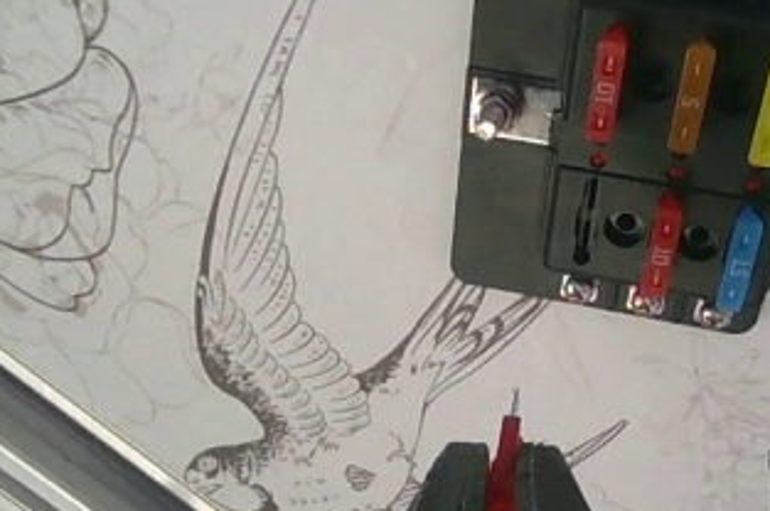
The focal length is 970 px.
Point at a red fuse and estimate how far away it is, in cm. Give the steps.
Pixel: (611, 60)
Endpoints: (599, 144), (616, 25)
Span in the image = sqrt((616 - 599)^2 + (144 - 25)^2) = 120 px
True span ≈ 2.1 cm
Depth = focal length * true span / span in the image = 970 * 2.1 / 120 = 17.0 cm
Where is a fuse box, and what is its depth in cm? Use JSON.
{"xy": [655, 42], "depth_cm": 17.5}
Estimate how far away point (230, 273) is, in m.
0.243
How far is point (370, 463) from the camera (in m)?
0.266
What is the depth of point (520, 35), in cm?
19.6
